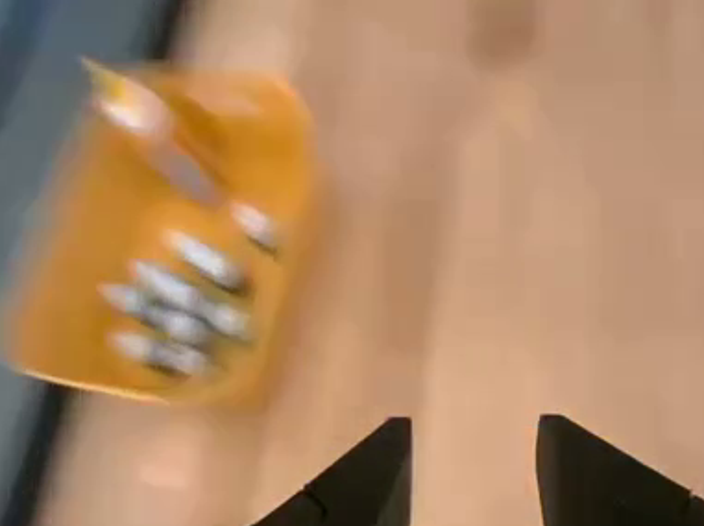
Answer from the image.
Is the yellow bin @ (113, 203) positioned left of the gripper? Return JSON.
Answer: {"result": true}
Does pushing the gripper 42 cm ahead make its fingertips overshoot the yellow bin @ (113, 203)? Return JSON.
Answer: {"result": true}
